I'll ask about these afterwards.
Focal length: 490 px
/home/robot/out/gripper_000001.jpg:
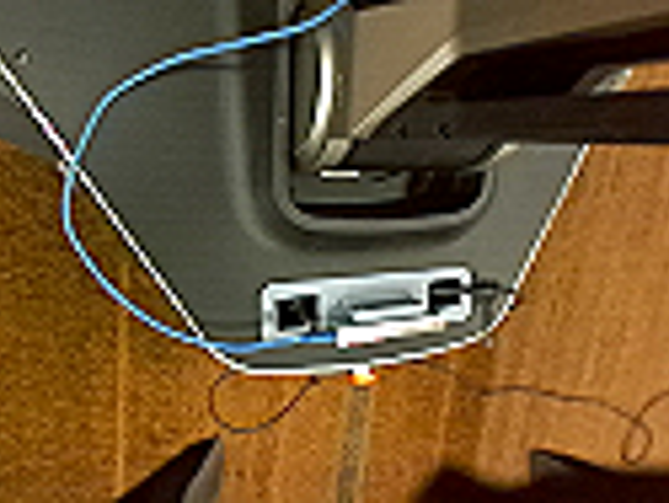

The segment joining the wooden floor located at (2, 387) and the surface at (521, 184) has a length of 71 centimetres.
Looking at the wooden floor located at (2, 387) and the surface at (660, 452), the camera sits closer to the wooden floor located at (2, 387).
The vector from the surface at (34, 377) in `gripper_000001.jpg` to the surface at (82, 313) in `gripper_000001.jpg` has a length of 11 centimetres.
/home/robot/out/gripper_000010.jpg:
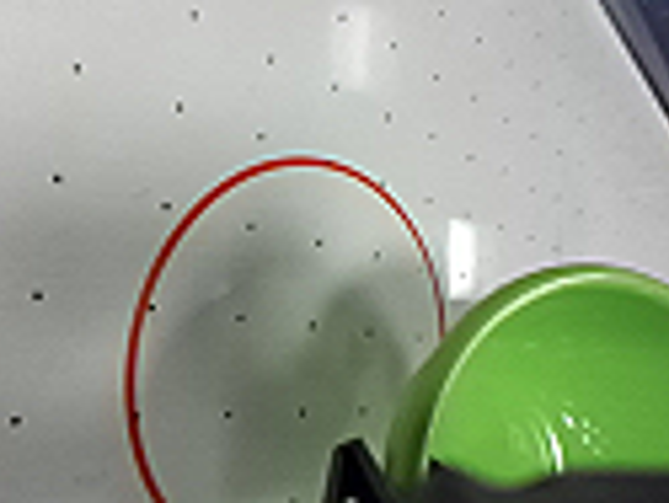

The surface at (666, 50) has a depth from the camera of 33 centimetres.
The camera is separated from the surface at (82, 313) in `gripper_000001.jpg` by 65 centimetres.
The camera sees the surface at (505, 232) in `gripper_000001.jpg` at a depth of 51 centimetres.
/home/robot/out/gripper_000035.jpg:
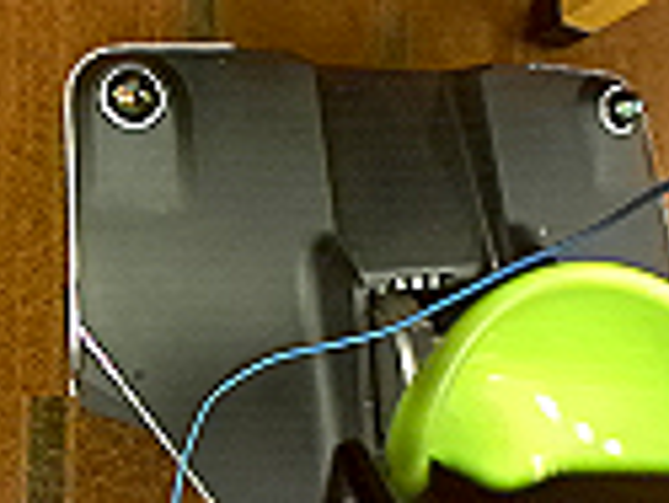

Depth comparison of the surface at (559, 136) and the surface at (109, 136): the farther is the surface at (559, 136).
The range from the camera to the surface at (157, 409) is 37 centimetres.
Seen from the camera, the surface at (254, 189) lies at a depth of 43 centimetres.
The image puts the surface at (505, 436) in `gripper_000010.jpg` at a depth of 17 centimetres.
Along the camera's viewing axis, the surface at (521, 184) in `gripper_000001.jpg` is 52 centimetres out.
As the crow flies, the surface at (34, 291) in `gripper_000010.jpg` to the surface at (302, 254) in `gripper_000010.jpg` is 7 centimetres.
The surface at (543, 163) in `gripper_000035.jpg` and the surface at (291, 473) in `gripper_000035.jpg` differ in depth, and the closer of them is the surface at (291, 473) in `gripper_000035.jpg`.
